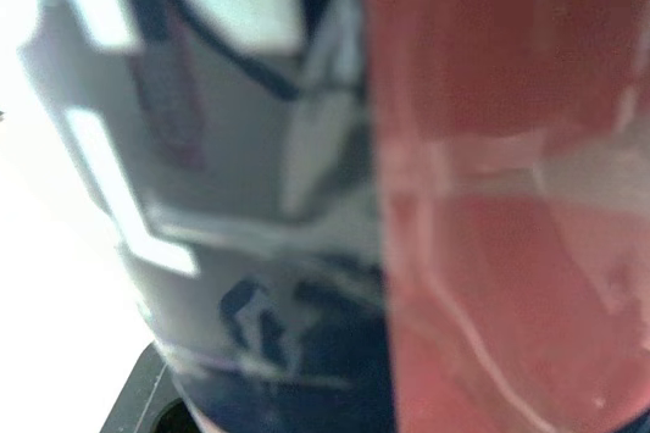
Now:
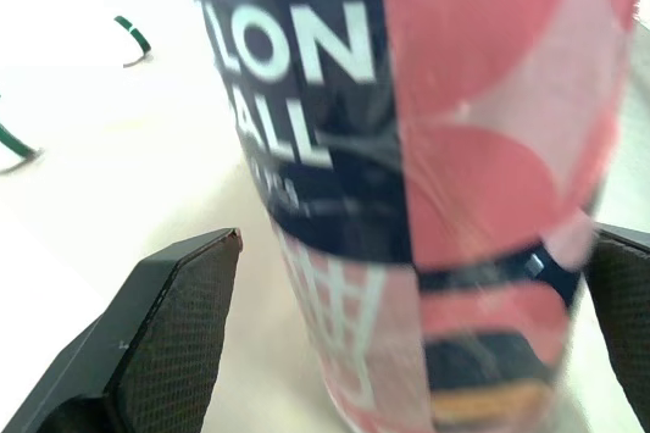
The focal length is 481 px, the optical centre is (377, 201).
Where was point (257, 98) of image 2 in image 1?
moved
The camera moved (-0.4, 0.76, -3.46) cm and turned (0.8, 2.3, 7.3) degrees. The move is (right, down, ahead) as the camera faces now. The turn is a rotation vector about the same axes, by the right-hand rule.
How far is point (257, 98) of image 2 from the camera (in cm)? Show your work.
Match in image 1: it moved, so can't triangulate
Depth by eye ≈ 6.0 cm
